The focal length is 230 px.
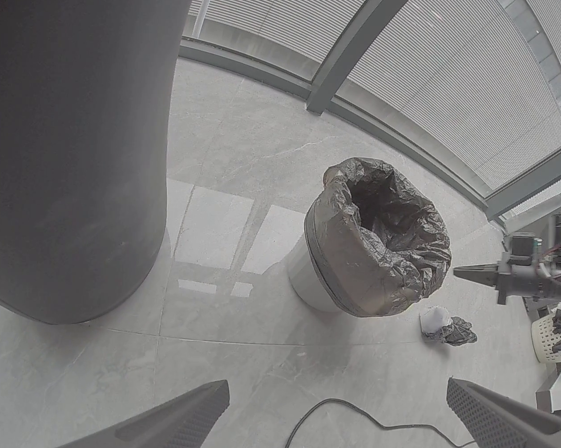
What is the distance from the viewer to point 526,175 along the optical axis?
978mm

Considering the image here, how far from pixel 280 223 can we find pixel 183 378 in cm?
36.5

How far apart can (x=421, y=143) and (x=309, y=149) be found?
0.725m

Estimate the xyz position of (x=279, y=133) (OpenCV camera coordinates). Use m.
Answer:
(-0.011, -0.282, 0.721)

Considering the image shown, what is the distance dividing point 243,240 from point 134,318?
0.247 metres

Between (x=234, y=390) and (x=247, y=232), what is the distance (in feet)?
0.996

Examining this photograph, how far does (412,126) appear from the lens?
3.238 feet

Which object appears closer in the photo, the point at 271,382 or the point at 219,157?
the point at 271,382

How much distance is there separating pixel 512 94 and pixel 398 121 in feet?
1.925

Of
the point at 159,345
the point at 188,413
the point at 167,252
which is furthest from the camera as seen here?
the point at 167,252

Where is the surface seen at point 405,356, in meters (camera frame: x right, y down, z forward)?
(0.299, 0.322, 0.445)

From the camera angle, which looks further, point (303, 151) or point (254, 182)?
point (303, 151)

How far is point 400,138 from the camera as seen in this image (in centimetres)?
100.7

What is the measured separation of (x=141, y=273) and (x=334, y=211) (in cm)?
28.6

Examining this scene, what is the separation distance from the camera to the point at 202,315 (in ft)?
1.230

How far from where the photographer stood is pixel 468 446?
318 mm

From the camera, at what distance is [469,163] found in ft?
3.505

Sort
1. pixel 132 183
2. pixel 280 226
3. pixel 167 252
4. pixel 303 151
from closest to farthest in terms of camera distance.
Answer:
pixel 132 183, pixel 167 252, pixel 280 226, pixel 303 151

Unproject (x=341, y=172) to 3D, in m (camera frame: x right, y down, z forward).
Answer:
(0.082, -0.074, 0.314)

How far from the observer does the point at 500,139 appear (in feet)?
2.900

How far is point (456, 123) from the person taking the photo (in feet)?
2.961

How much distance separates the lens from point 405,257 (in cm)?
31.6
